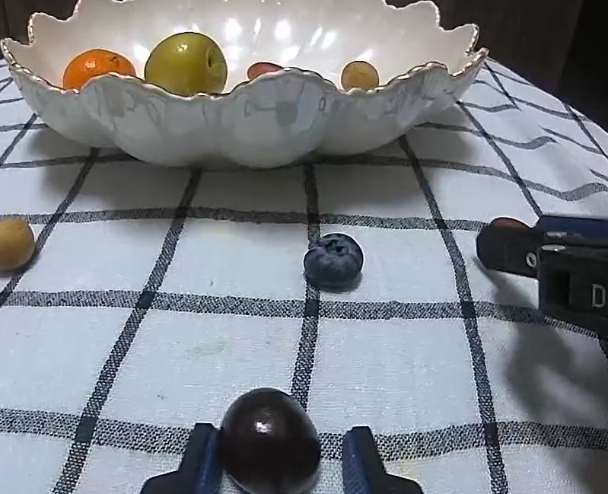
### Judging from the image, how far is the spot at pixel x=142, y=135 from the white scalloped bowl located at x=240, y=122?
4.1cm or so.

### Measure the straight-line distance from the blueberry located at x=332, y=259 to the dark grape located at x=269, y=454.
Roughly 8.2cm in a straight line.

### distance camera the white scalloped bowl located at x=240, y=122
17.1cm from the camera.

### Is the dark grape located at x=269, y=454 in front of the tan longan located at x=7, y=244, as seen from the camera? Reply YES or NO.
YES.

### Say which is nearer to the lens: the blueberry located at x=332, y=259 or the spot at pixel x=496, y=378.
The spot at pixel x=496, y=378, by the look of it.

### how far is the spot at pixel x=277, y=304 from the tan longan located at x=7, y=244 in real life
Close to 11.2cm.

